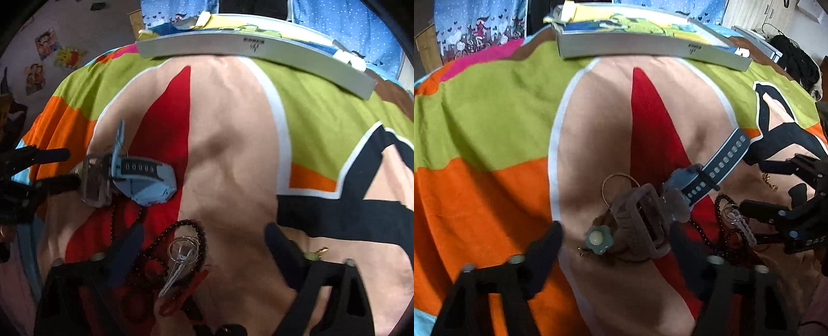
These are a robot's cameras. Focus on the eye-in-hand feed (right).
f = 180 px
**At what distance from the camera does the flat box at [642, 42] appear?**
around 184 mm

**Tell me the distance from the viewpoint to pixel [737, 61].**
around 230 mm

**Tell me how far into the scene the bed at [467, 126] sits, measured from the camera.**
around 166 mm

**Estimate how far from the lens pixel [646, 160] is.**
around 192 mm

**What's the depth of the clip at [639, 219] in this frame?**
around 134 mm

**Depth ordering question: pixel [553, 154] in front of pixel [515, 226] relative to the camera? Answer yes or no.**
no

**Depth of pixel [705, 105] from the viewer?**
around 224 mm

